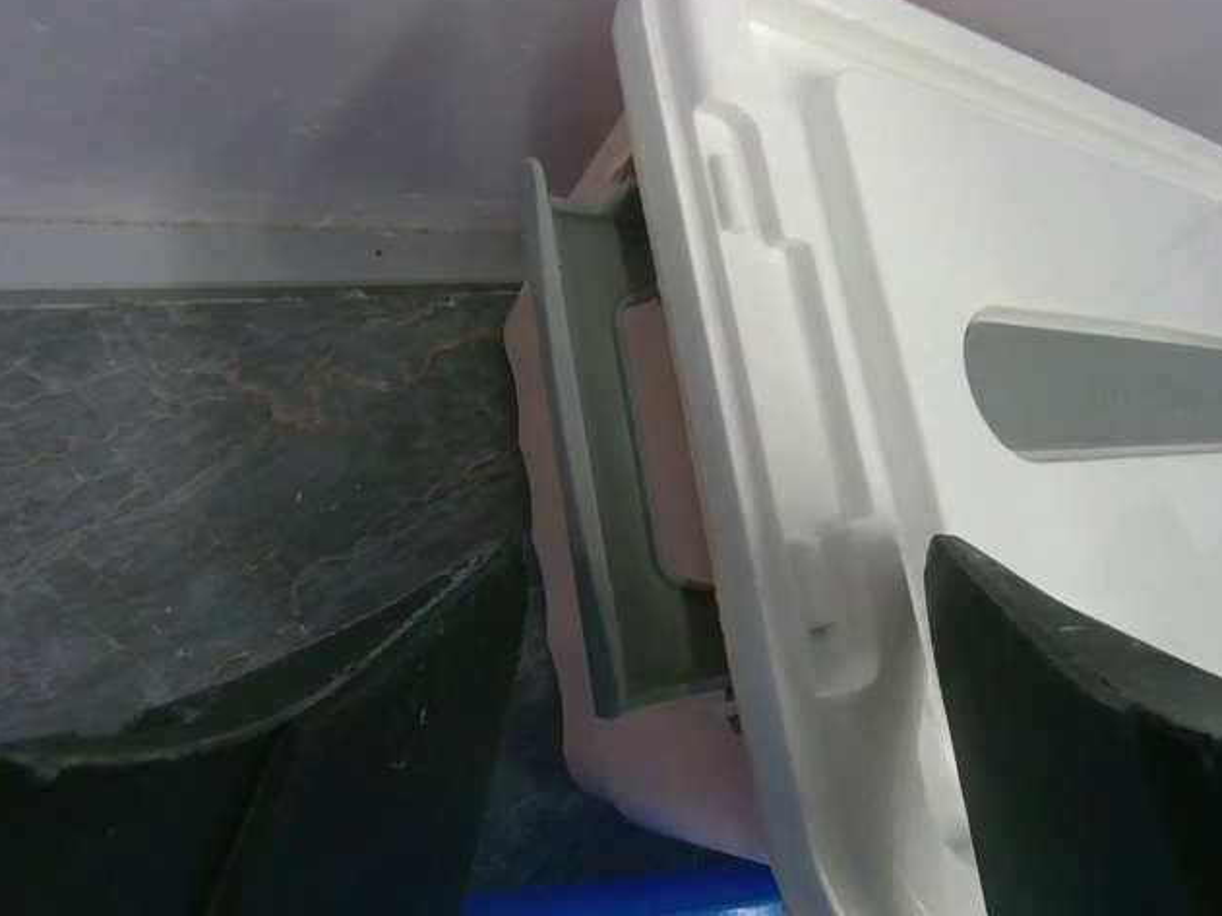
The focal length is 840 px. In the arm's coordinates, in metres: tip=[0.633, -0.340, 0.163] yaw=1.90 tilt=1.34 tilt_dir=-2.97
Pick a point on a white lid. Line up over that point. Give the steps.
White lid: pixel (918, 208)
Spot straight below the gripper: (724, 558)
Offset right in the picture ~ 0.042 m
Offset up in the picture ~ 0.085 m
Picture right, in the arm's axes = (cos(yaw), sin(yaw)) = (cos(1.90), sin(1.90)) = (-0.323, 0.946)
Picture up, in the arm's axes = (-sin(yaw), cos(yaw)) = (-0.946, -0.323)
Move = offset right * picture right + offset up * picture up = 0.042 * (-0.323, 0.946) + 0.085 * (-0.946, -0.323) = (-0.094, 0.012) m
Target = tip + move = (0.633, -0.340) + (-0.094, 0.012) = (0.539, -0.328) m
Length of the move = sqrt((-0.094)**2 + 0.012**2) = 0.095 m
Lined up before the move (within 0.02 m)? 0.095 >= 0.02, so no
